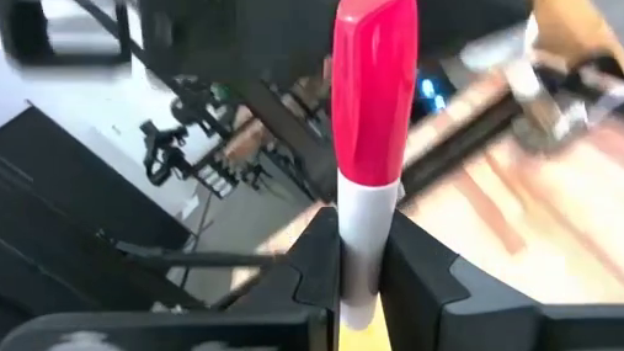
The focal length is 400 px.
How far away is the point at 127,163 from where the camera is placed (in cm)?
371.8

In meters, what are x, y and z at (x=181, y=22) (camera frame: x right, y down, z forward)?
(-0.037, -0.044, 0.114)

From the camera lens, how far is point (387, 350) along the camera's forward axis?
19.15 inches

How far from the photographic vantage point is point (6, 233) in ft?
2.104

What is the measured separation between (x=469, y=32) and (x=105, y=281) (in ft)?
2.510

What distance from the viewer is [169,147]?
1.878m

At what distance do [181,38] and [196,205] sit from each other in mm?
4087

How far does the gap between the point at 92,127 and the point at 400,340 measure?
4.081m

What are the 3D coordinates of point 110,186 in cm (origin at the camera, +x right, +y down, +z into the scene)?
(-173.0, 9.1, 348.7)

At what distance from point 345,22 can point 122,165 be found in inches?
157.19

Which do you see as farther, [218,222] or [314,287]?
[218,222]

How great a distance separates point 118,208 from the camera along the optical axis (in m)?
3.473

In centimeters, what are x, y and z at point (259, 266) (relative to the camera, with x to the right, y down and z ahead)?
(-9.0, 15.6, 69.8)

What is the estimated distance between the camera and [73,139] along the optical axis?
3408 mm

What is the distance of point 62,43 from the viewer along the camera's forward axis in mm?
128

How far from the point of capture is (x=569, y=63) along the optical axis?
561 mm

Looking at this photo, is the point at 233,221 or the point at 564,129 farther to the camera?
the point at 233,221

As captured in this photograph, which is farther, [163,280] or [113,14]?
[163,280]

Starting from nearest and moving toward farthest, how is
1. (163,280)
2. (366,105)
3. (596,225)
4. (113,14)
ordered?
(366,105), (113,14), (596,225), (163,280)

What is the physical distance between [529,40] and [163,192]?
3.784m

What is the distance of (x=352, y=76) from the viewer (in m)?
0.060

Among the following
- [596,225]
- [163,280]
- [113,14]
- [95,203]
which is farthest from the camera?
[95,203]

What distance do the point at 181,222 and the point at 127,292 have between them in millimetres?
3266
